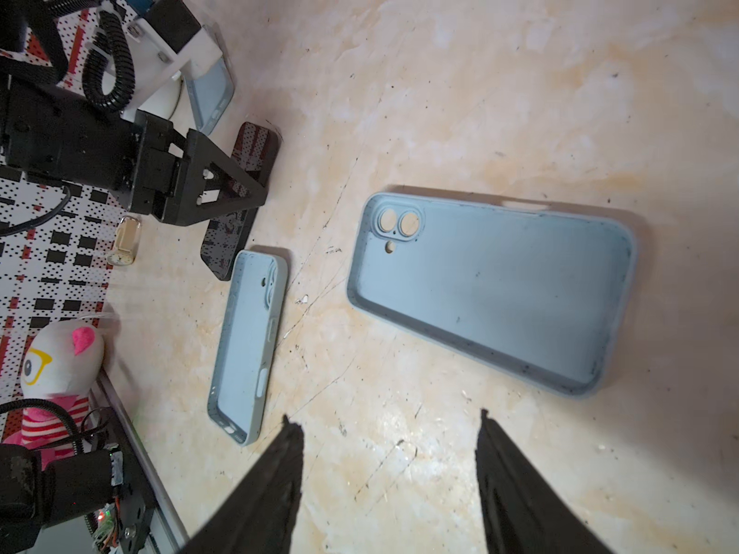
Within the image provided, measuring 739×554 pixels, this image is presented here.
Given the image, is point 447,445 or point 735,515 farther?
point 447,445

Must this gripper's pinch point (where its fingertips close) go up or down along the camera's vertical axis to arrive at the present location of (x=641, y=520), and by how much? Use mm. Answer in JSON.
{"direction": "down", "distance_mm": 40}

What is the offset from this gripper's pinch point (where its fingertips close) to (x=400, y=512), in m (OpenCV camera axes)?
(0.013, 0.077, 0.083)

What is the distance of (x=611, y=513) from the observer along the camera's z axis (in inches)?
4.75

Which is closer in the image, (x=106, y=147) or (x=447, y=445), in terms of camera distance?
(x=447, y=445)

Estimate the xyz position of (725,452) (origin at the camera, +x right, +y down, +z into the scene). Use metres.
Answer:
(0.127, 0.058, 0.103)

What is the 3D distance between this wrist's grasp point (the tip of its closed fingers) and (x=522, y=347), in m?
0.089

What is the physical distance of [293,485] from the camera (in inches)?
3.52

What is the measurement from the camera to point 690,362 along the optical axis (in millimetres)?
111

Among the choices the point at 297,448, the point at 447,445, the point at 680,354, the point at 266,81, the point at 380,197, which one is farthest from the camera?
the point at 266,81

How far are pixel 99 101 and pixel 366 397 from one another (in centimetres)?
25.7

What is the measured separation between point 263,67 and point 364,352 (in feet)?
1.021

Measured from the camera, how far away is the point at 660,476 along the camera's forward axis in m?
0.113

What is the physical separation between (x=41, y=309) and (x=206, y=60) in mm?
574

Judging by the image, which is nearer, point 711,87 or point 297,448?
point 297,448

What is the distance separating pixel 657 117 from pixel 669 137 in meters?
0.010

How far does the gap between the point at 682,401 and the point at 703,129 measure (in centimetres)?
10.2

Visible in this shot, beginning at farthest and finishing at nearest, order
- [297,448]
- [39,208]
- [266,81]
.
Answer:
[39,208]
[266,81]
[297,448]

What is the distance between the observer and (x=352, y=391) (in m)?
0.210

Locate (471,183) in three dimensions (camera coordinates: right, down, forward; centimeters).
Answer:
(5.9, -5.1, 17.4)

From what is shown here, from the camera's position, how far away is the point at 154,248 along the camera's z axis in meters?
0.462

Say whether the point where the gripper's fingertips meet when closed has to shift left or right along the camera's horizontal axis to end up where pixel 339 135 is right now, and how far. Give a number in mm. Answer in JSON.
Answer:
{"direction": "left", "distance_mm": 28}

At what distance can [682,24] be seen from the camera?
0.122 metres

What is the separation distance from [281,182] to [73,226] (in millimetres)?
515

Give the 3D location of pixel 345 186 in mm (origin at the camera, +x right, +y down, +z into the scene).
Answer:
(-17, -65, 238)

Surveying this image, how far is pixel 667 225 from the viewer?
0.390 feet

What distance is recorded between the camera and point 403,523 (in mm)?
176
